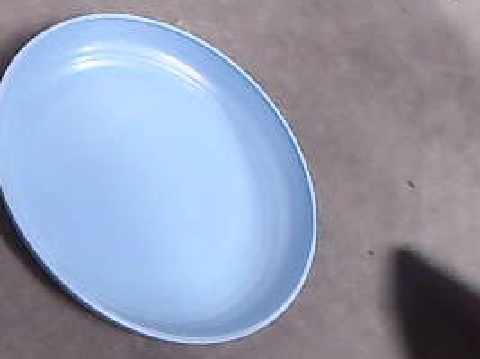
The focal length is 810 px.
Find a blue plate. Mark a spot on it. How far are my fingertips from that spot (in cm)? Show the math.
Where the fingertips would meet: pixel (164, 274), depth ≈ 12.3 cm
Blue plate: pixel (153, 176), depth ≈ 46.6 cm
Forward = object depth - fingertip depth = 46.6 - 12.3 = 34.3 cm
Right of the fingertips ≈ -0.3 cm
Down from the fingertips ≈ 2.7 cm
Straight-line distance = sqrt(forward^2 + right^2 + down^2) = sqrt(34.3^2 + (-0.3)^2 + 2.7^2) = 34.4 cm
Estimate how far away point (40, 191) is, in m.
0.42
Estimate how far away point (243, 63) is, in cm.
56.8
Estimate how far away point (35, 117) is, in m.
0.45
